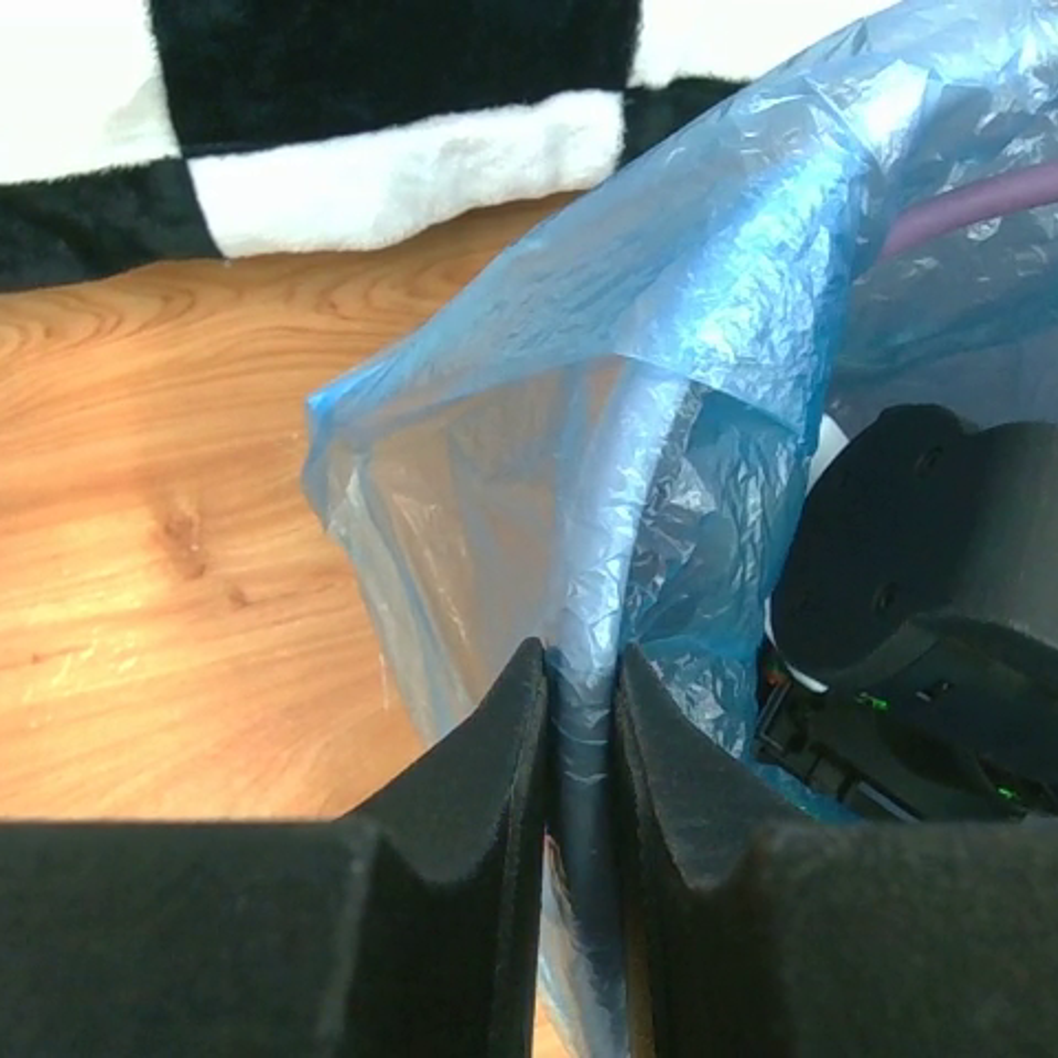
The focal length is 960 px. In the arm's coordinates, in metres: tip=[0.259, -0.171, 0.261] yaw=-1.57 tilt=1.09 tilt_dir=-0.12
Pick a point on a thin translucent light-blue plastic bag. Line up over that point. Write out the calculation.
Thin translucent light-blue plastic bag: pixel (556, 463)
Spot straight below the gripper: (585, 656)
Error right in the image ≈ -0.009 m
Error up in the image ≈ 0.026 m
Image right, in the arm's axes = (cos(yaw), sin(yaw)) = (cos(-1.57), sin(-1.57)) = (0.001, -1.000)
Image up, in the arm's axes = (-sin(yaw), cos(yaw)) = (1.000, 0.001)
Move = error right * image right + error up * image up = -0.009 * (0.001, -1.000) + 0.026 * (1.000, 0.001) = (0.026, 0.009) m
New position = tip + move = (0.259, -0.171) + (0.026, 0.009) = (0.285, -0.162) m
Length of the move = sqrt(0.026^2 + 0.009^2) = 0.028 m
Lined up already (within 0.02 m)? 0.028 >= 0.02, so no
